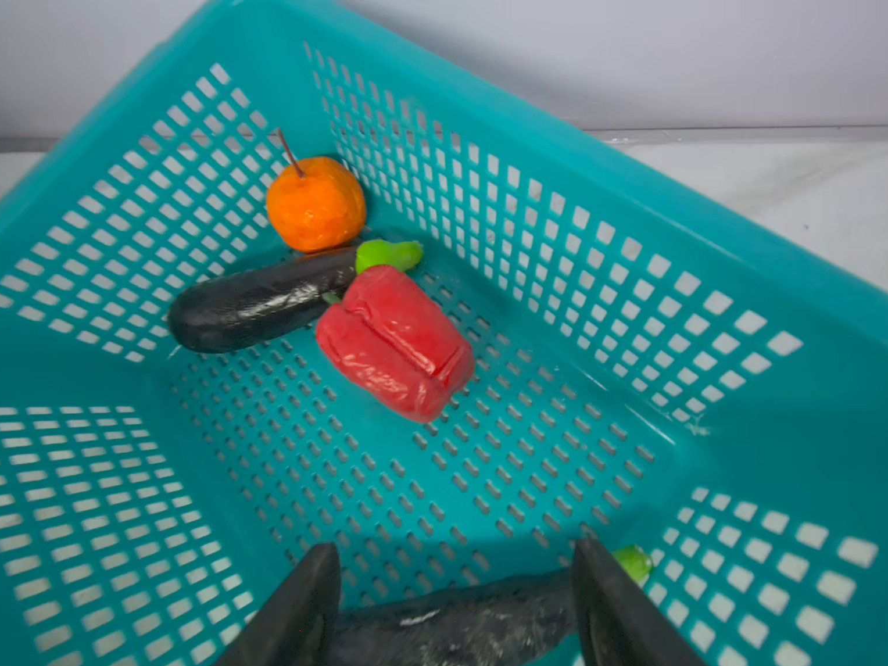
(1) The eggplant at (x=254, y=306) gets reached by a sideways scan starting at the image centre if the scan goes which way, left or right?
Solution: left
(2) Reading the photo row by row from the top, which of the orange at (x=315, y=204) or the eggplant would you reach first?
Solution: the orange
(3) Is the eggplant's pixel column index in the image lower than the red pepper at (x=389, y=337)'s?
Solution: yes
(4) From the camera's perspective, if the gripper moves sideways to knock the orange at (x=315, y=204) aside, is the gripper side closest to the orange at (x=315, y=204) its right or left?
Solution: left
